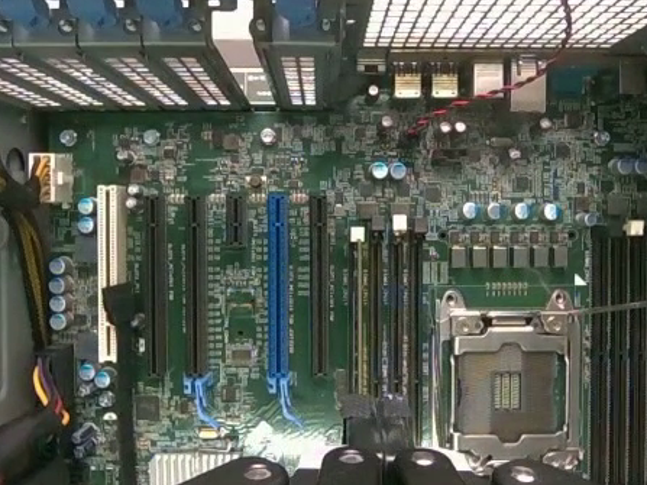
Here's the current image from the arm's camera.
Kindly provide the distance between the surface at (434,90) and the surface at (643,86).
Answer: Approx. 3.9 inches.
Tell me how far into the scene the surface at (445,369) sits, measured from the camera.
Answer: Approx. 11.5 inches.
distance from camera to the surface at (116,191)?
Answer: Approx. 10.9 inches.
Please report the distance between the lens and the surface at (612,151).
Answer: Approx. 11.4 inches.
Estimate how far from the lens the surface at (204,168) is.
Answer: Approx. 11.4 inches.
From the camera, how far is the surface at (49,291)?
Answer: Approx. 11.4 inches.
